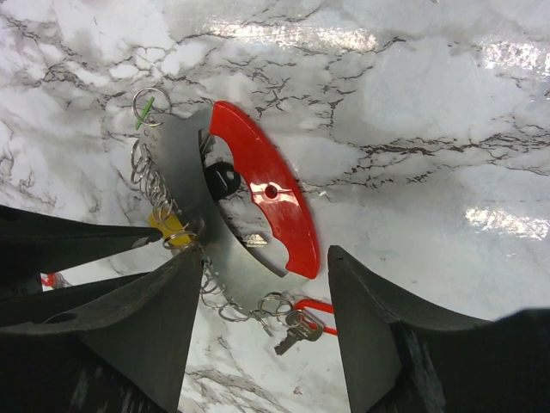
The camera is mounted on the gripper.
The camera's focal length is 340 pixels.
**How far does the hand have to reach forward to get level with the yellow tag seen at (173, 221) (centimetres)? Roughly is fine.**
roughly 6 cm

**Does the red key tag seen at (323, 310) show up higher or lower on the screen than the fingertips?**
lower

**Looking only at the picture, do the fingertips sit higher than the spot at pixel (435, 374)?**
yes

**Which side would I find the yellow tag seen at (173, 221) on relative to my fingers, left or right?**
left

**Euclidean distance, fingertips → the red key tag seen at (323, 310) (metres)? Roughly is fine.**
roughly 0.09 m

